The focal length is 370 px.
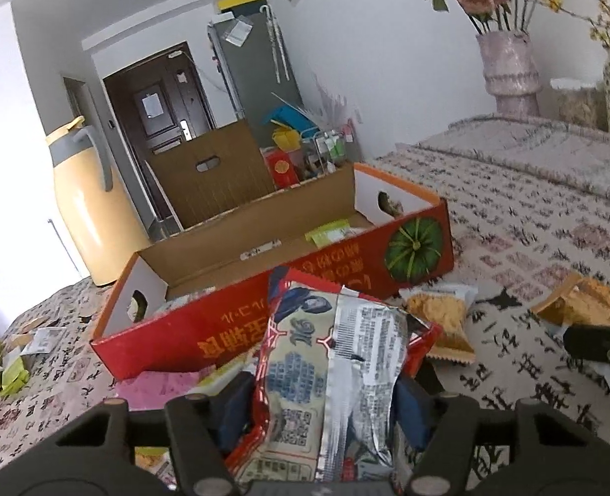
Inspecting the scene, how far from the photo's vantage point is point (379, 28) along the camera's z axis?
4.468 feet

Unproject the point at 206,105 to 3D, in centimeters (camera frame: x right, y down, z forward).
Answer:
(-127.2, -185.1, 446.7)

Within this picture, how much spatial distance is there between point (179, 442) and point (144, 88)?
507.1 cm

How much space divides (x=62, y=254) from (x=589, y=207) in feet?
10.256

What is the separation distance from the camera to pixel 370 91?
5.698 feet

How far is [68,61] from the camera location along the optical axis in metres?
2.972

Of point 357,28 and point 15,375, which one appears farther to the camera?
point 357,28

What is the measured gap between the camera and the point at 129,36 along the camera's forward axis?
12.591 ft

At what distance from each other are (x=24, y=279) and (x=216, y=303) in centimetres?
316.2

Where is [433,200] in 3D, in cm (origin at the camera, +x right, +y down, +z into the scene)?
(11.2, -4.3, 31.2)

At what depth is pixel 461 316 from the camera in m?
0.232

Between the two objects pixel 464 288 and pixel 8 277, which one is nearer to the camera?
pixel 464 288

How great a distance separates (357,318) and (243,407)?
6.2cm

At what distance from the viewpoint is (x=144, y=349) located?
27.8 cm

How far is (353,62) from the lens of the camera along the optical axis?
5.792ft

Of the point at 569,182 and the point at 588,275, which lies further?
the point at 569,182

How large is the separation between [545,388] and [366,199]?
0.341 metres

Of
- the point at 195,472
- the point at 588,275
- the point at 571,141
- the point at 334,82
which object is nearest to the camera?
the point at 195,472

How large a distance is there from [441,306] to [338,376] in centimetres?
13.5

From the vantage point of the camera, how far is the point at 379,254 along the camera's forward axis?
0.978ft

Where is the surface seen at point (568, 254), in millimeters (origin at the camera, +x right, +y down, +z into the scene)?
(242, 0, 282)

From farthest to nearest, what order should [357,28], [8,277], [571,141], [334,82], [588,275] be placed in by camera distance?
[8,277] → [334,82] → [357,28] → [571,141] → [588,275]

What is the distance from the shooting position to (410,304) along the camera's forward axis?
252mm
